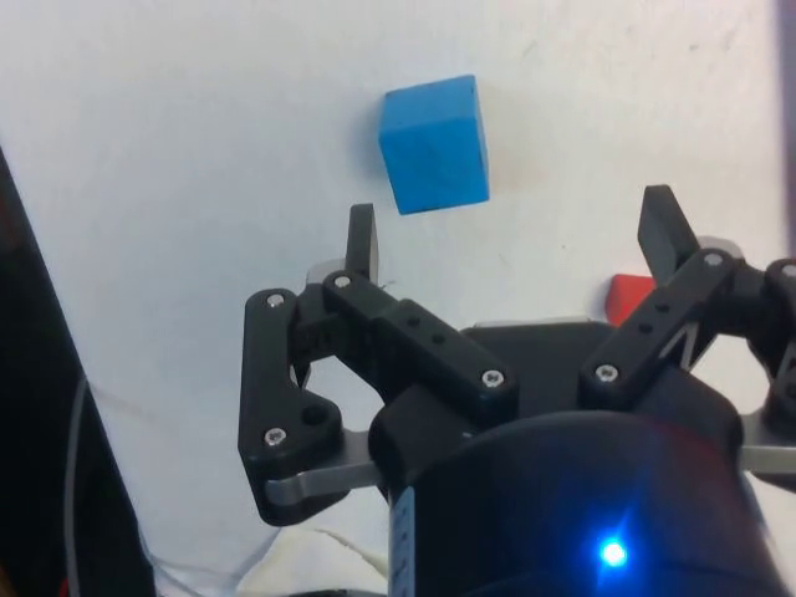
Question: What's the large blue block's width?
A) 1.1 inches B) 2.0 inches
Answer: B) 2.0 inches

